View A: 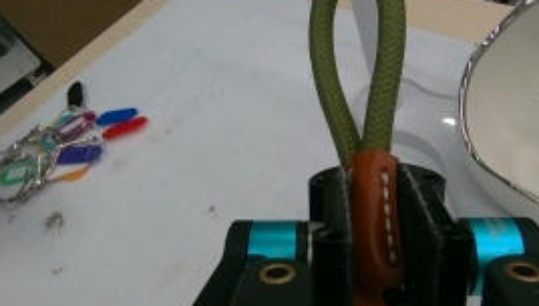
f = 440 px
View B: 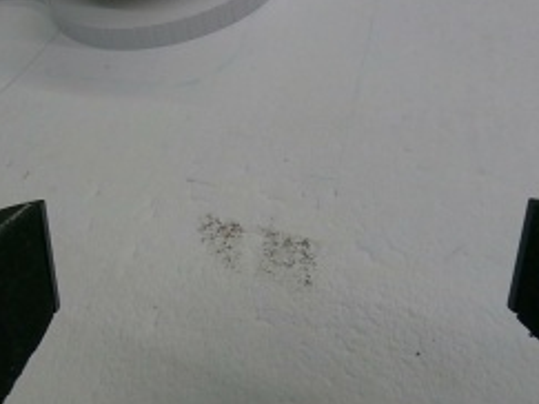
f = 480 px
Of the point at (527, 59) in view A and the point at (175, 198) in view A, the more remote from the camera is the point at (175, 198) in view A.
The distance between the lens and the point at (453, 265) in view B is 18 centimeters.
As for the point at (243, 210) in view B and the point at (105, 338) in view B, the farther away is the point at (243, 210) in view B.
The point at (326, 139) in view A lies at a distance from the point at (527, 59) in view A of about 16 centimeters.
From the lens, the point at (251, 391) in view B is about 16 centimeters away.
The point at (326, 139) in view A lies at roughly 35 centimeters from the camera.
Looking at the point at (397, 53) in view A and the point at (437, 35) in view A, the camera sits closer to the point at (397, 53) in view A.
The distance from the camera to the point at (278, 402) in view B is 16 centimeters.
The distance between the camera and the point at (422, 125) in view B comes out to 23 centimeters.
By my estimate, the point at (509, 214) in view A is 24 centimeters from the camera.
